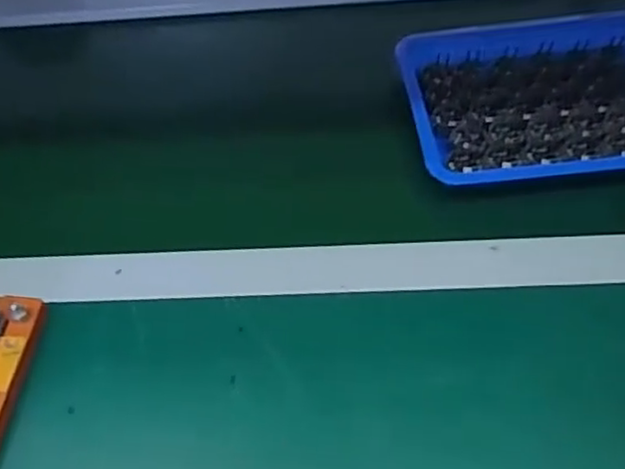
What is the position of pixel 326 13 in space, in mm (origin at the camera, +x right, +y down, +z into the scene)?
(24, -480, 1466)

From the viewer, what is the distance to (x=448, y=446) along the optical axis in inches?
15.71

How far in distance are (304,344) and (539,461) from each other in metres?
0.157

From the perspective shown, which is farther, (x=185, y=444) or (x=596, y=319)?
(x=596, y=319)

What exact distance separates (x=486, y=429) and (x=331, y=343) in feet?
0.358

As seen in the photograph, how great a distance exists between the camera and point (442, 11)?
137.2 cm

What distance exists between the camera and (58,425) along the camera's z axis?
1.279ft

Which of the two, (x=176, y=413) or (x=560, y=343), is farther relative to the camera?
(x=560, y=343)

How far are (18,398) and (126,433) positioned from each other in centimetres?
7.5

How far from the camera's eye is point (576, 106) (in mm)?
551

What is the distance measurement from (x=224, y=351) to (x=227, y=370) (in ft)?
0.043

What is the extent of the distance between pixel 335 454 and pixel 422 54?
1.157 feet

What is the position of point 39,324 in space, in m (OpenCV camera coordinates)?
(-0.185, 0.061, 0.418)

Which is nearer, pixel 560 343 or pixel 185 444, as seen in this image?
pixel 185 444

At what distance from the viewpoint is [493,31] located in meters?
0.596

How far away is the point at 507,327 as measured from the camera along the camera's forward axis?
44.9cm

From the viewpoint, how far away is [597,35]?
589mm

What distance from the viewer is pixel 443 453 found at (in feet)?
1.299

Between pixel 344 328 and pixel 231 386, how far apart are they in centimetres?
8.6

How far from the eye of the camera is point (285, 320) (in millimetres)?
433

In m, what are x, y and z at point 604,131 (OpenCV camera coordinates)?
(0.223, -0.077, 0.533)
